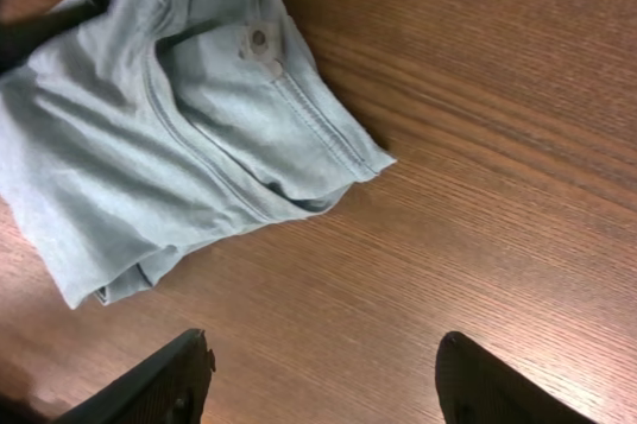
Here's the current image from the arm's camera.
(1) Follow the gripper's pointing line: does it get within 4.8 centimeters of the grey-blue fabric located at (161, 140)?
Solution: No
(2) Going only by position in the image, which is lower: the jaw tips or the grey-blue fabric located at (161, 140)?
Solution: In the image, the jaw tips appear lower than the grey-blue fabric located at (161, 140).
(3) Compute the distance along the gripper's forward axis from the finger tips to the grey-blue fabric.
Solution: The grey-blue fabric is 18.1 centimeters ahead.
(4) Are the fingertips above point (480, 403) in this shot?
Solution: Yes.
